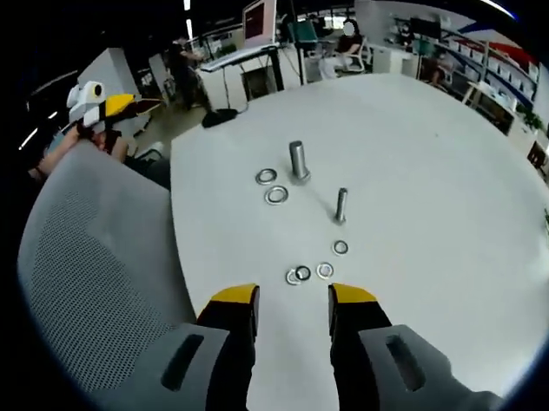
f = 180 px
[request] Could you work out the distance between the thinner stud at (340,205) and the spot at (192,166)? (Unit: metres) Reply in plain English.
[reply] Close to 0.329 meters.
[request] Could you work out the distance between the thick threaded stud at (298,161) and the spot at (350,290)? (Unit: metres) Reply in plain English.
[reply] Close to 0.192 meters.
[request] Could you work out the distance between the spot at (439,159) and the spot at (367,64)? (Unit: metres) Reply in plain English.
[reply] Close to 3.458 meters.
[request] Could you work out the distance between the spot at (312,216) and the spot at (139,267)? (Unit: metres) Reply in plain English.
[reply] Close to 0.256 meters.
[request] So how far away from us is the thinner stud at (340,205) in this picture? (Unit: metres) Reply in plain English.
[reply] 0.194 meters.
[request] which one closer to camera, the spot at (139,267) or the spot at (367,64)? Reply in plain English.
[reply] The spot at (139,267) is nearer.
